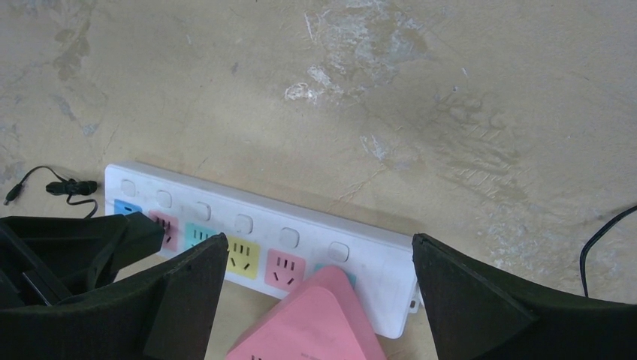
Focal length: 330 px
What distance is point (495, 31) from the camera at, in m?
About 0.220 m.
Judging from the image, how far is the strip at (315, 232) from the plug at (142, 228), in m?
About 0.144 m.
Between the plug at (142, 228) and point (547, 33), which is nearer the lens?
Point (547, 33).
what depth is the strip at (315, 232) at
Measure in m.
About 0.256 m.
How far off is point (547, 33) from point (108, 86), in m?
About 0.384 m.
